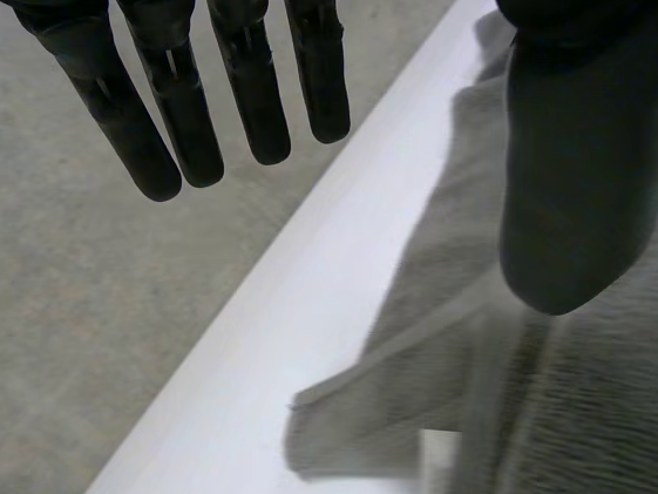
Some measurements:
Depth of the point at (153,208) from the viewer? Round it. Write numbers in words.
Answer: Sixty-eight centimetres.
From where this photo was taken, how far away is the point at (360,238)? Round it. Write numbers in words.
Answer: Fifty-five centimetres.
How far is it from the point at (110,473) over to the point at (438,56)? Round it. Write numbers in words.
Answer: Eighty centimetres.
